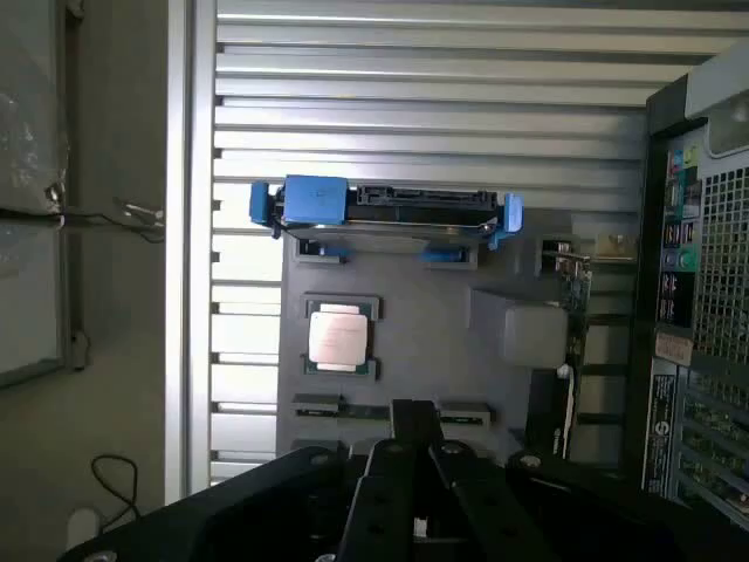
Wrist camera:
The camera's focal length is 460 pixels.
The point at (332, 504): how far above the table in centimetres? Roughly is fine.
25
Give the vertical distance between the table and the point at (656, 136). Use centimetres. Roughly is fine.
2
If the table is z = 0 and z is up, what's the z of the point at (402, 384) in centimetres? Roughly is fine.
0
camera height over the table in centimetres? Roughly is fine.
35
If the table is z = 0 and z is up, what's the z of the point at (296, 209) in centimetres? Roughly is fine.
16
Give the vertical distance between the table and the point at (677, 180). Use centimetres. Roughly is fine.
3
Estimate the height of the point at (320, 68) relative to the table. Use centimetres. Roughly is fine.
0
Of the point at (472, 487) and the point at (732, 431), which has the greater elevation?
point at (472, 487)
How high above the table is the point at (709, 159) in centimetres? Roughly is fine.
6
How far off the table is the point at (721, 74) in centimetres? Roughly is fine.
9
